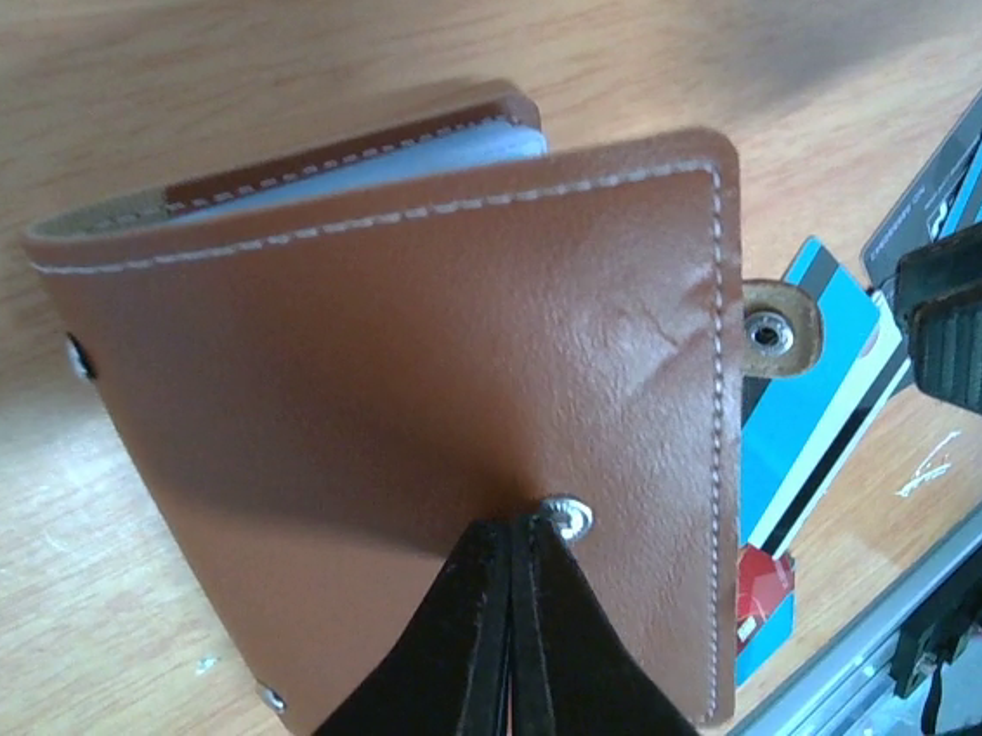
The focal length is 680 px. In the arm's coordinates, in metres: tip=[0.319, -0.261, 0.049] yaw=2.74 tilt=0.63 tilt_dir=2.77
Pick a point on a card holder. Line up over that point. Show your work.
Card holder: at (340, 375)
Spot straight below the gripper: (391, 430)
Error right in the image ~ -0.018 m
Error up in the image ~ 0.030 m
Image right, in the arm's axes = (cos(yaw), sin(yaw)) = (cos(2.74), sin(2.74)) = (-0.920, 0.391)
Image up, in the arm's axes = (-sin(yaw), cos(yaw)) = (-0.391, -0.920)
Move = error right * image right + error up * image up = -0.018 * (-0.920, 0.391) + 0.030 * (-0.391, -0.920) = (0.005, -0.035) m
Goal = tip + move = (0.319, -0.261) + (0.005, -0.035) = (0.324, -0.296) m
Distance to move = sqrt(0.005**2 + (-0.035)**2) = 0.035 m
Lined up to begin with (within 0.02 m)? 0.035 >= 0.02, so no
